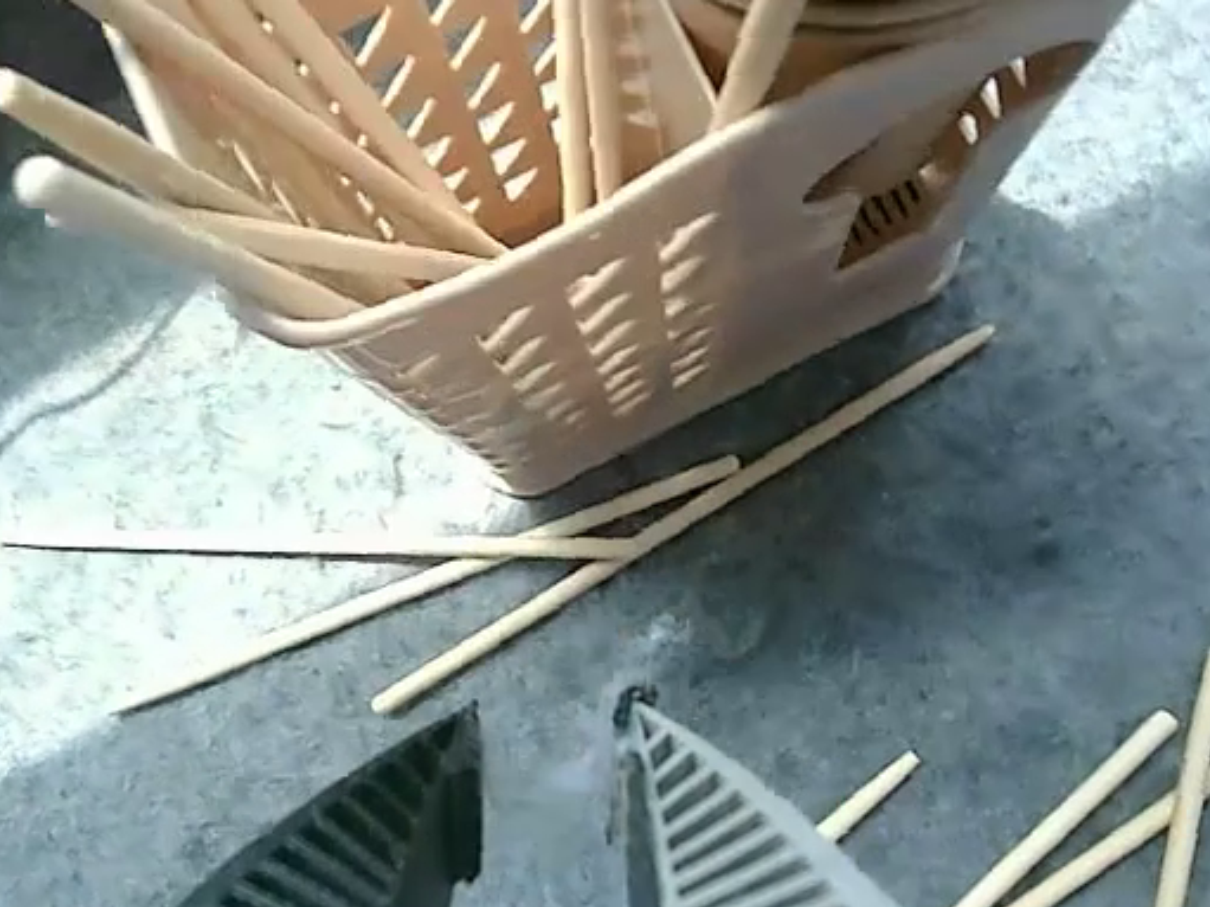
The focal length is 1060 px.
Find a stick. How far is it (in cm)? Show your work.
Pixel: (855, 413)
Endpoints: (375, 710), (991, 328)
Size in the image = sqrt((991 - 375)^2 + (710 - 328)^2) = 725 px
Real size: about 18.7 cm
Depth = focal length * real size / size in the image = 1060 * 18.7 / 725 = 27.3 cm
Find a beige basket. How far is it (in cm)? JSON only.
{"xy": [756, 249], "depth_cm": 18.4}
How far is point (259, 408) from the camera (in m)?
0.306
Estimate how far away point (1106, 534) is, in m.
0.258
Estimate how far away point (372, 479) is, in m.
0.297
